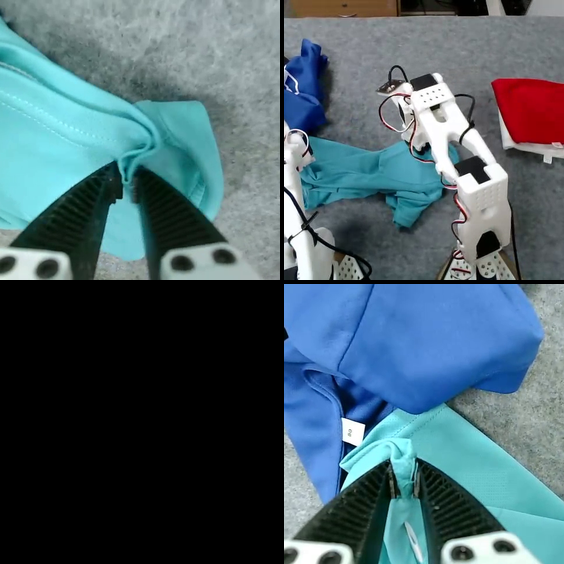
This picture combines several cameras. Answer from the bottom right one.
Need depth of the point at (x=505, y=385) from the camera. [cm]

It's about 14.3 centimetres away.

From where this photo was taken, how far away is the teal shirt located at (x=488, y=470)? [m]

Maybe 0.164 metres.

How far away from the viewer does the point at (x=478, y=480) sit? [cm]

Looks like 16.4 centimetres.

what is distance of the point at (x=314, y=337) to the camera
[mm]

It's 133 millimetres away.

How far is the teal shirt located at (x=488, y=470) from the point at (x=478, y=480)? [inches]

The distance is about 0.3 inches.

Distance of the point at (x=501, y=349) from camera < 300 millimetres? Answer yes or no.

Yes

